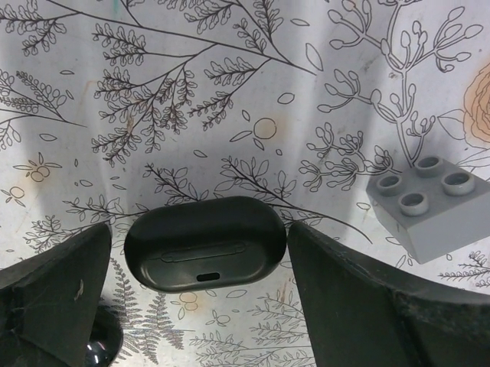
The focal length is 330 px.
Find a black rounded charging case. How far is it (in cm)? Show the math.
Pixel: (203, 245)
Edges: (125, 255), (284, 234)
Size in the image = √((284 - 125)² + (255 - 234)²) = 160 px
Real size ≈ 6.5 cm
Depth = focal length · real size / size in the image = 330 · 6.5 / 160 = 13.4 cm
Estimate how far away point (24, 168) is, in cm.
13.7
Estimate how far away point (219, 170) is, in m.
0.138
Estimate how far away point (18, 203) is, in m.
0.144
